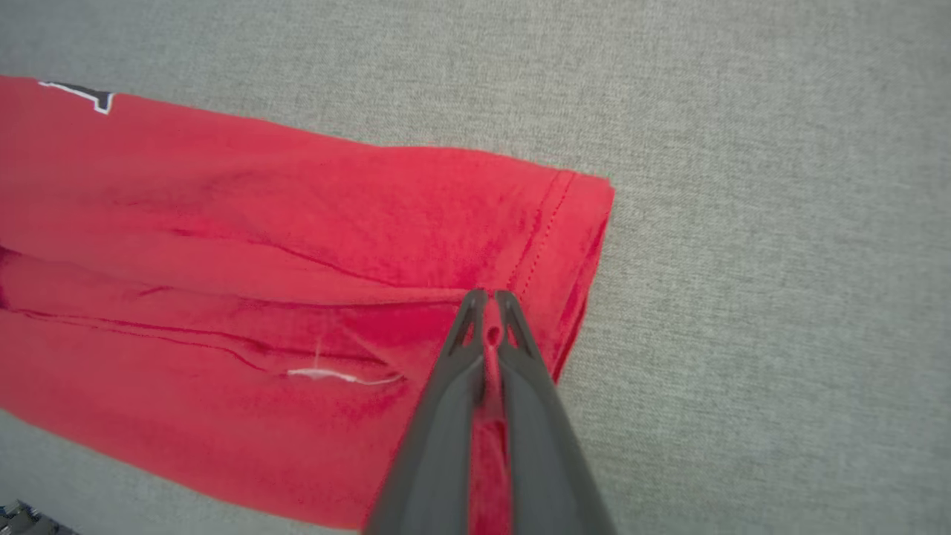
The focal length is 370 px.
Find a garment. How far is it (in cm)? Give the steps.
Pixel: (246, 258)
Endpoints: (246, 505), (307, 132)
Size in pixels = sqrt((307 - 246)^2 + (505 - 132)^2) = 378 px
Real size: about 13.6 cm
Distance from the camera = focal length * real size / size in pixels = 370 * 13.6 / 378 = 13.3 cm
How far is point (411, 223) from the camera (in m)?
0.13
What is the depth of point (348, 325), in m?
0.13
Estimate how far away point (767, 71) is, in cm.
12.8
